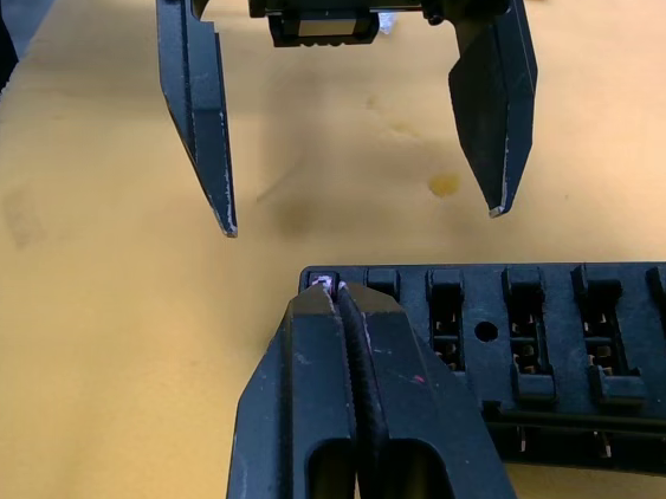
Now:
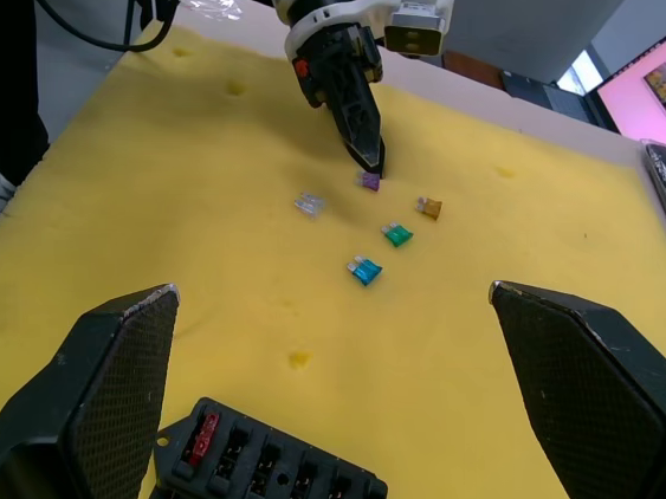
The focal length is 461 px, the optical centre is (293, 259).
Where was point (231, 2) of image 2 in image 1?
out of view
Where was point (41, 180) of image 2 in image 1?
[29, 78]
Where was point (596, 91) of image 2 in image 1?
out of view
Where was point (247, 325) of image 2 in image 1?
[347, 163]
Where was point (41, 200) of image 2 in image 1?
[34, 97]
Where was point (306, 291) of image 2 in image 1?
[410, 107]
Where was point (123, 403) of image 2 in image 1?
on the gripper
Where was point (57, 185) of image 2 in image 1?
[49, 77]
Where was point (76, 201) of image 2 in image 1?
[77, 88]
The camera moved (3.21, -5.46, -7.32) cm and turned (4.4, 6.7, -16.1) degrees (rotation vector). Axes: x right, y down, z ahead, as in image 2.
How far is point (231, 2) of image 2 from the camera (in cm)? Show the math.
Same point in image 1: out of view, so can't triangulate
Depth by eye ≈ 47.8 cm
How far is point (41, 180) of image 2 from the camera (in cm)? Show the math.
Same point in image 1: (29, 78)
Lens distortion: small
Corrected for the turn = (29, 78) rotated by (-4.4, -6.7, 16.1) degrees = (23, 31)
Shift in y = 31 - 180 = -149 px
Pixels from centre = 31 - 259 = -228 px
Depth = (focal length × move down - pixels from centre × move ahead) / shift = (461 × (-5.46) - (-228) × (-7.32)) / (-149) = (-2517.06 - 1668.96) / (-149) = -4186.02 / (-149) = 28.1 cm
